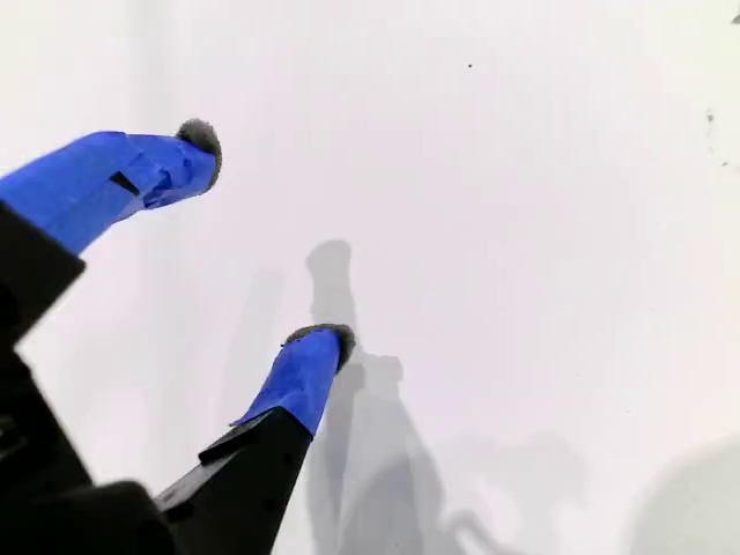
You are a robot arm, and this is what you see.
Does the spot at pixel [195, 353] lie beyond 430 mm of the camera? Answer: no
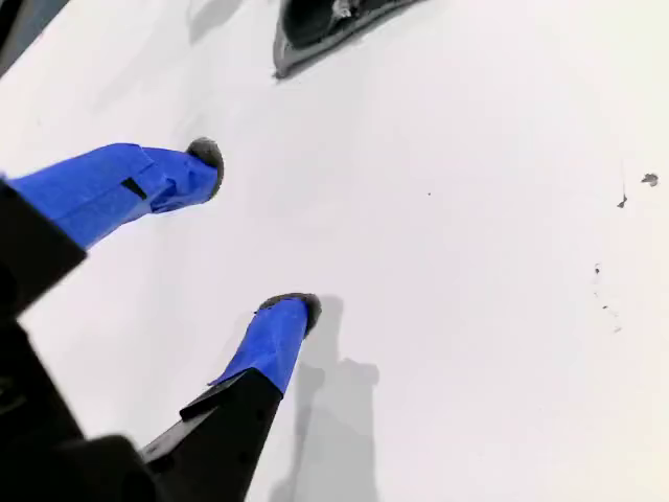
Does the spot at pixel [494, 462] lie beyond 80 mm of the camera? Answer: yes
